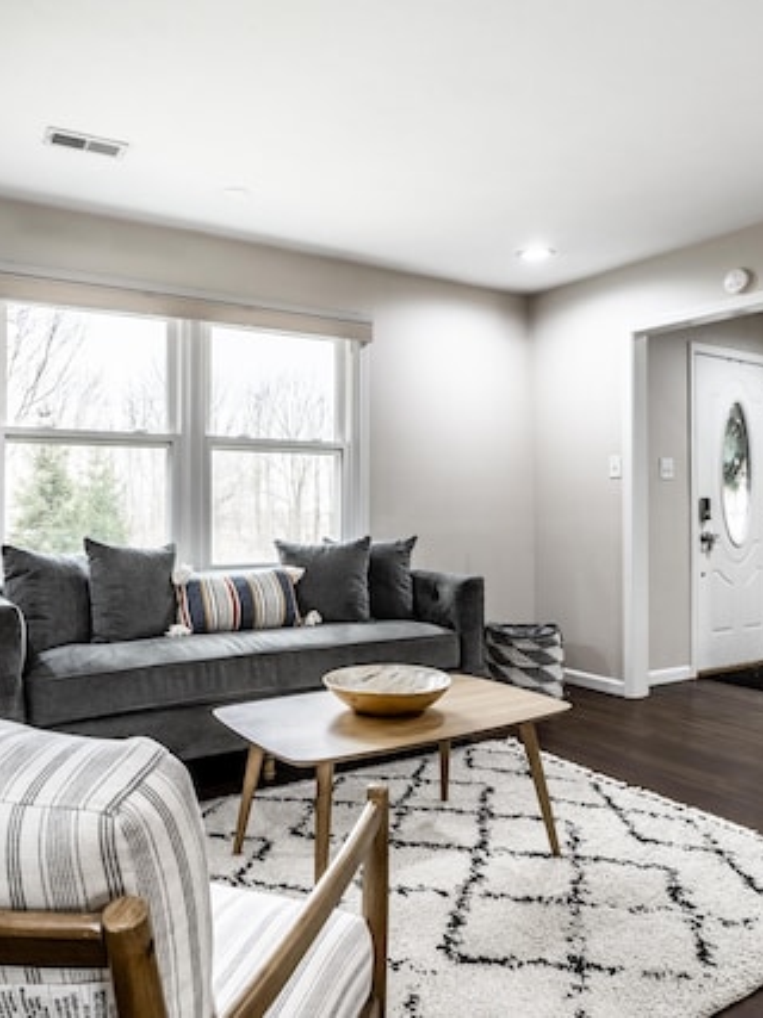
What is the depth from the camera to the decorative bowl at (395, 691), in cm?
238.5
